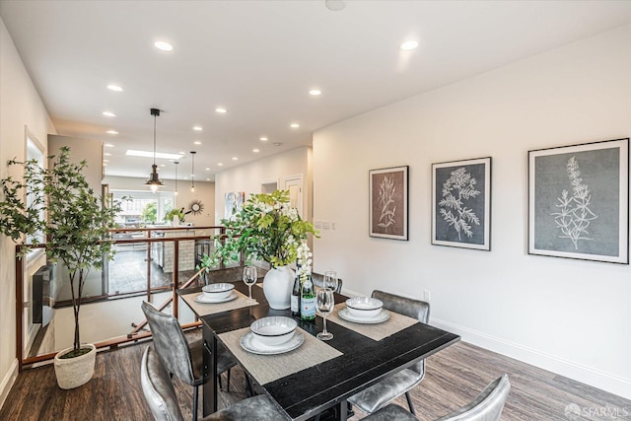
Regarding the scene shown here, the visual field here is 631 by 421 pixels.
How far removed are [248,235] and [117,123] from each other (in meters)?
4.56

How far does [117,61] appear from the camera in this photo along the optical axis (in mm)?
2820

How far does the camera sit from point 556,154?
254 centimetres

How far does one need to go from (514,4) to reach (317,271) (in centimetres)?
418

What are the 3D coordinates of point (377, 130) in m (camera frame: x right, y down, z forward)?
(0.85, -1.10, 4.15)

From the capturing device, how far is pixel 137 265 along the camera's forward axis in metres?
5.21

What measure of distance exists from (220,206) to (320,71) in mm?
8802

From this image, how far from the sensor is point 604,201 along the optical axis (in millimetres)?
2305

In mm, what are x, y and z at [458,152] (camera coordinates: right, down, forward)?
(1547, -627, 3240)

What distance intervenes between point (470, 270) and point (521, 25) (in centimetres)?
220

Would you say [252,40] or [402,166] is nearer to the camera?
[252,40]

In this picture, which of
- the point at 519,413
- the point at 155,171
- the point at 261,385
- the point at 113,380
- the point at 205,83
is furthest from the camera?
the point at 155,171

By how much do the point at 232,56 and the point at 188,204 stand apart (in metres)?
12.1

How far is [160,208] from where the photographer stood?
1395 centimetres

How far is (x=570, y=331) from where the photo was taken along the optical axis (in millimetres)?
2510

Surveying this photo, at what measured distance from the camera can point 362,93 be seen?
3.59 metres

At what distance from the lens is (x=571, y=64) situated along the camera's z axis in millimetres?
2506

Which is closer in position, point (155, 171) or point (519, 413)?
point (519, 413)

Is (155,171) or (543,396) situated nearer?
(543,396)

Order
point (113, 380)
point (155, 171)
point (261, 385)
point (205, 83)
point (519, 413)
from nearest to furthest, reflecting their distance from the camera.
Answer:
1. point (261, 385)
2. point (519, 413)
3. point (113, 380)
4. point (205, 83)
5. point (155, 171)

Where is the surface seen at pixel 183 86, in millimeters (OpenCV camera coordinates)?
(-1494, -1410, 3412)

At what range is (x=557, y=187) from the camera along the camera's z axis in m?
2.53

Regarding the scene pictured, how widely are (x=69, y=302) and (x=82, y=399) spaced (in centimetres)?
242
